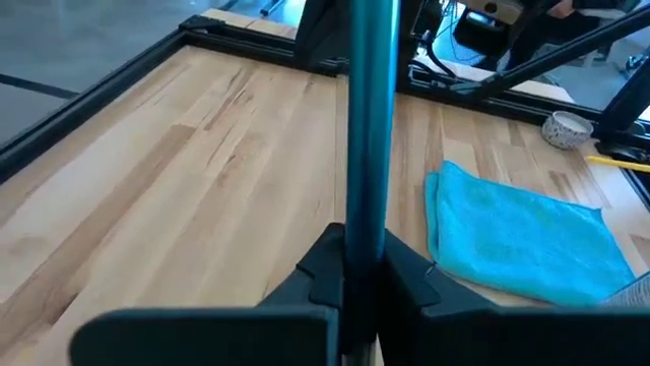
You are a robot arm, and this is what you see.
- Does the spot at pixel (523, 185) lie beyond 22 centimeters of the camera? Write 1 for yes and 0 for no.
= 1
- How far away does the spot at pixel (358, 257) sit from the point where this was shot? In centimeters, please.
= 7.7
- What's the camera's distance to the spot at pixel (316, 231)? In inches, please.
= 13.5
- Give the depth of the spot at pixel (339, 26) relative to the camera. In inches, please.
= 6.0
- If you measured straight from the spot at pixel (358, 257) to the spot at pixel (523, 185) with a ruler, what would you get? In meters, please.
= 0.448
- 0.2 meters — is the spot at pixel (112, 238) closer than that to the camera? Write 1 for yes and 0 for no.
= 0
